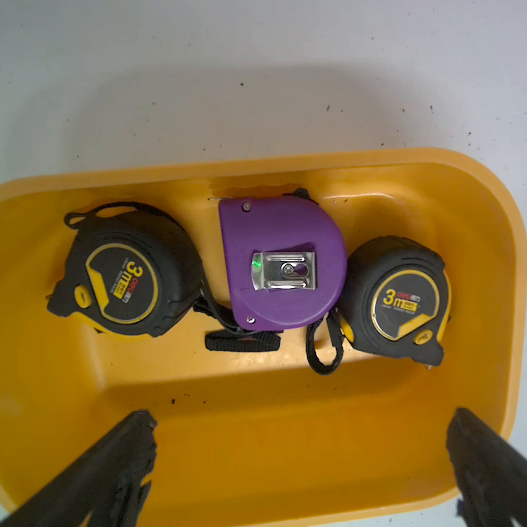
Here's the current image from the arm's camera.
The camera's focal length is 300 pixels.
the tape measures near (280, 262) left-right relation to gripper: left
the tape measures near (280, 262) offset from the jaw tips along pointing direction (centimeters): 7.7
